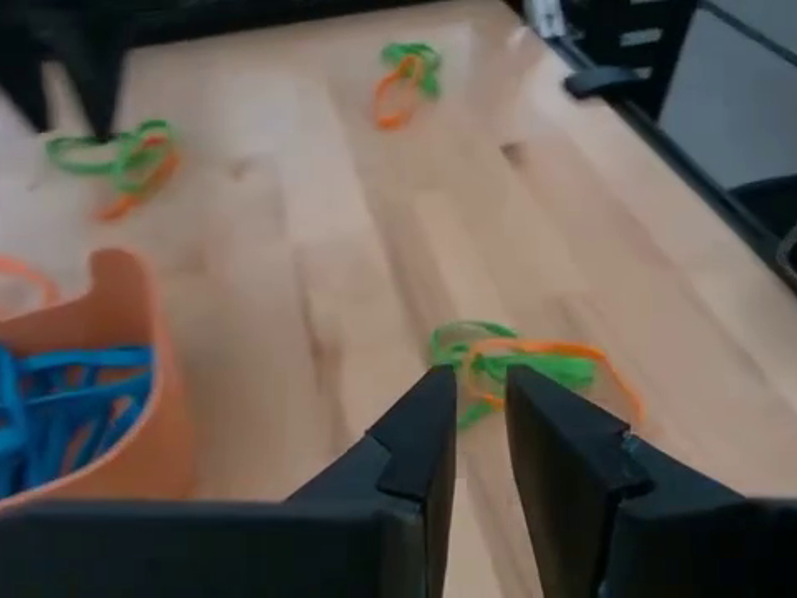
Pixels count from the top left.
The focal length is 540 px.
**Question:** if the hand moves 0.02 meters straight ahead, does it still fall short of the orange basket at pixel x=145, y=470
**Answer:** Yes

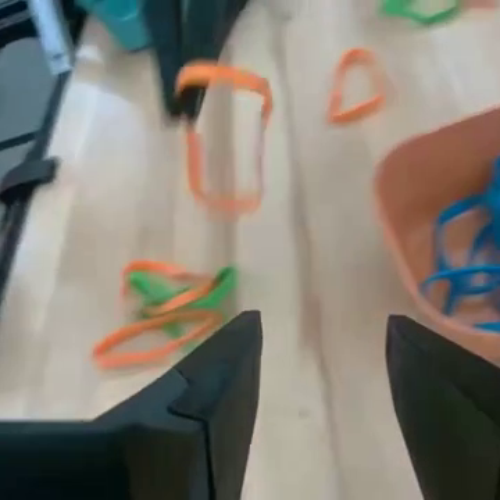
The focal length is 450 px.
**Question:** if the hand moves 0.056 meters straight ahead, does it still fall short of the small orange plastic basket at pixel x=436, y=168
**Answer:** Yes

